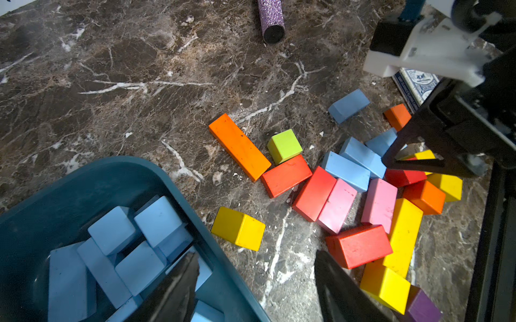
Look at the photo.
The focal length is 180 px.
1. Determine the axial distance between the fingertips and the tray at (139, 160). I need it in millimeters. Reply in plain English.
The forward offset of the tray at (139, 160) from the gripper's fingertips along the tool axis is 74 mm.
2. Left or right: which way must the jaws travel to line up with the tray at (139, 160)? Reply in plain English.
In this image, the tray at (139, 160) sits on the gripper's left.
